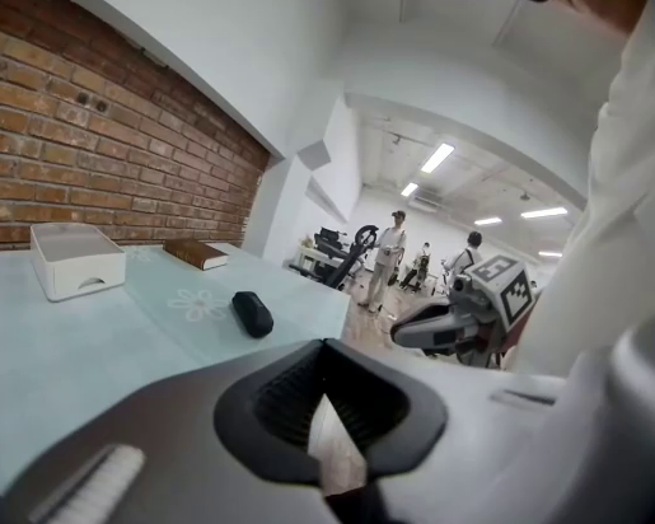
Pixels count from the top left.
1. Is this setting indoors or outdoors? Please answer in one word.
Indoors
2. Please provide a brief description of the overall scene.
A wrist-mounted or hand-held gripper with dark jaws is in the foreground, beside a table with a pale blue-green covering that holds a white open box, a brown book-like object and a small black object. A brick wall stands behind the table. On the right, several people and pieces of equipment, including a device bearing a black-and-white square marker, can be seen in a white-walled room with ceiling lights.
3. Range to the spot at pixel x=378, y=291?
About 3.18 metres
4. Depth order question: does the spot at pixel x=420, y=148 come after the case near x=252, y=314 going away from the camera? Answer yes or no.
Yes
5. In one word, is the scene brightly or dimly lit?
Brightly
